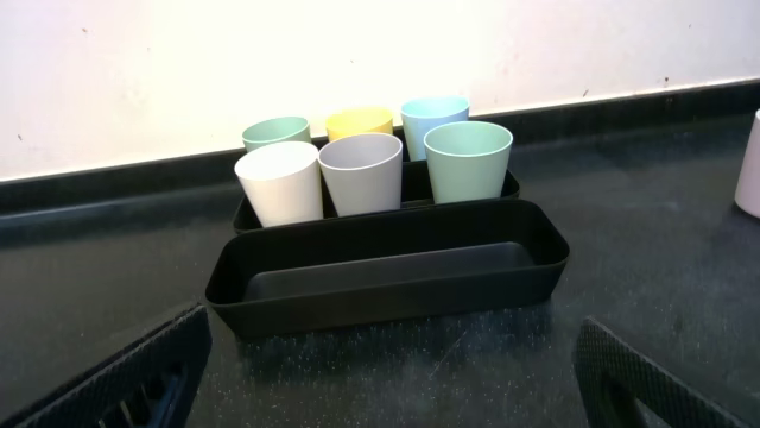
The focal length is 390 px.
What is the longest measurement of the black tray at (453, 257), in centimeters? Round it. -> 26cm
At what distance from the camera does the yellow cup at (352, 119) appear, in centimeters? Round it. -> 44cm
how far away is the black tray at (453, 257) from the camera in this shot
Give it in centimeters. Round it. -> 34cm
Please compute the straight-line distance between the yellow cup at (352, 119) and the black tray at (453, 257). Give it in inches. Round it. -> 8in
